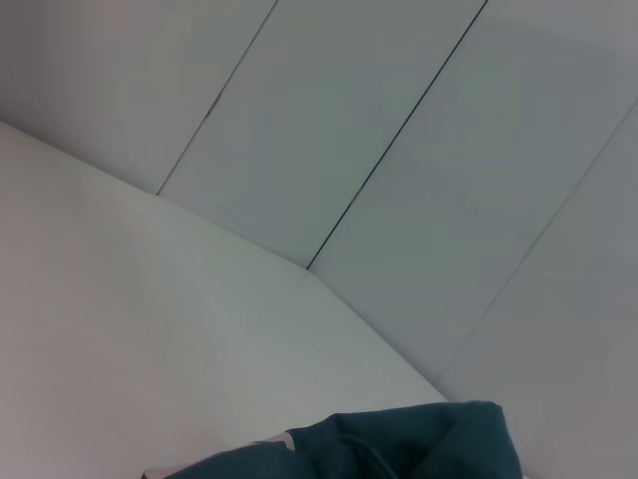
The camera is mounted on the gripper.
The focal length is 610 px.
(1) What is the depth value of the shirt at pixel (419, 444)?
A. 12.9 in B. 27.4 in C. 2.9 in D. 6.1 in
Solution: A
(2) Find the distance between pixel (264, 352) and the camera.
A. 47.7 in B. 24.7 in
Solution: B
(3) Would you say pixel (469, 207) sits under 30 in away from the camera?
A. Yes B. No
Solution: B
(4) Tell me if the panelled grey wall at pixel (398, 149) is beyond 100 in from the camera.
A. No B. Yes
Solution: A
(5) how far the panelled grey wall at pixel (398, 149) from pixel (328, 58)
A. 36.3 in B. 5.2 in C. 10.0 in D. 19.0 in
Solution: C
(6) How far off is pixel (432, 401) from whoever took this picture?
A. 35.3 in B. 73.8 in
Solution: A
